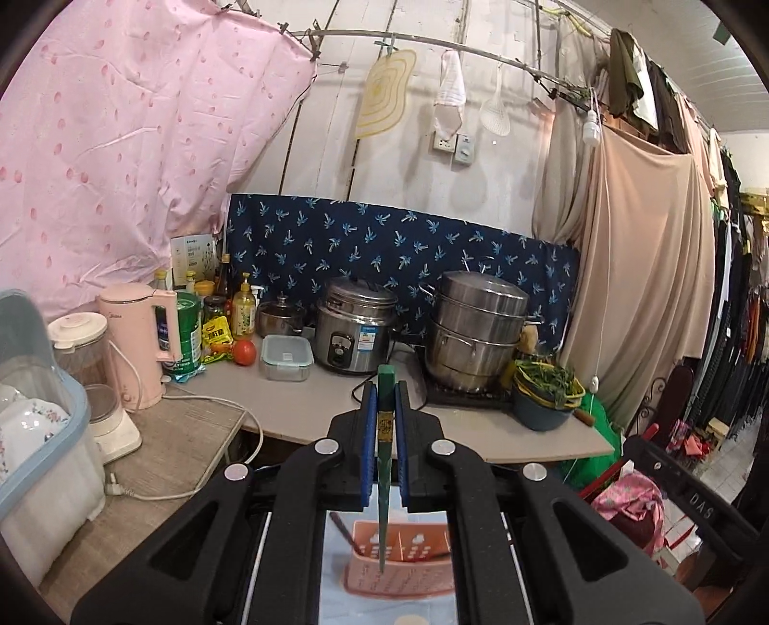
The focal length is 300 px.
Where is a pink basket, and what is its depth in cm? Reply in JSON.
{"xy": [417, 563], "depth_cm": 24.8}
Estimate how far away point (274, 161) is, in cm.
105.6
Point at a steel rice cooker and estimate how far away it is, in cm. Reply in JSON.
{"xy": [356, 311], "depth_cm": 84.2}
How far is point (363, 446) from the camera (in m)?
0.081
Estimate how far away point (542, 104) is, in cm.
96.8
